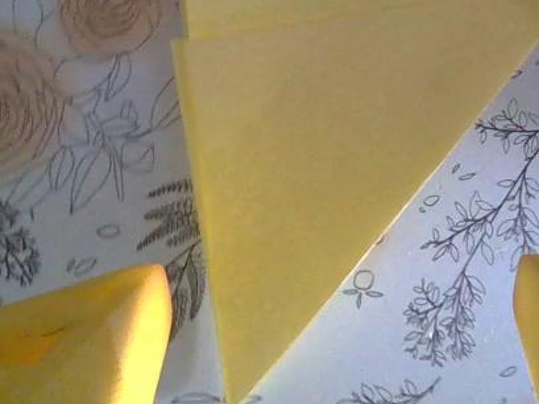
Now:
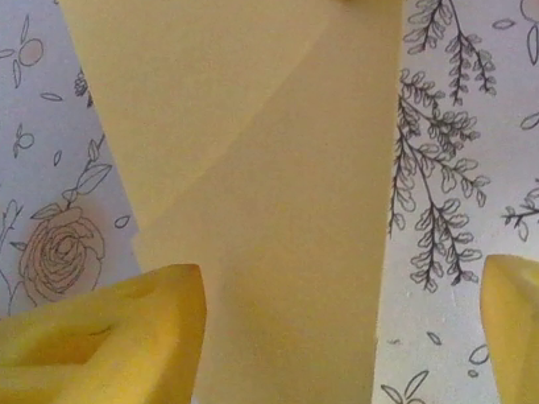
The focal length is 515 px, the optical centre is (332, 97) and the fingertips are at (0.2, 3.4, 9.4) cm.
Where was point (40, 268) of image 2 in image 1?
[83, 8]
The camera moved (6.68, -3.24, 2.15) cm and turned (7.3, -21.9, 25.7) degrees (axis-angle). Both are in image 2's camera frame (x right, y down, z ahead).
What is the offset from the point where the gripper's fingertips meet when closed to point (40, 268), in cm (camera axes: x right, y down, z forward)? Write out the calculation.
In image 1: (83, 8)
Lens distortion: small
Without the rotation = (83, 8) rotated by (-7.3, 21.9, -25.7) degrees = (293, 142)
Disparity in x = 293 - 40 = 253 px
Pixels from centre = 293 - 332 = -39 px
Depth = (focal length * move right - pixels from centre * move ahead) / disparity = (515 * 6.68 - (-39) * 2.15) / 253 = (3440.2 - (-83.85)) / 253 = 3524.05 / 253 = 13.9 cm
Right of the camera = (x - centre x) * depth / focal length = (40 - 332) * 13.9 / 515 = -7.9 cm
Down from the camera = (y - centre y) * depth / focal length = (268 - 97) * 13.9 / 515 = 4.6 cm
From the fingertips = (right, down, depth) - fingertips = (-7.9, 4.6, 13.9) - (0.2, 3.4, 9.4) = (-8.1, 1.2, 4.5) cm
Is that point where the fingertips would close? no
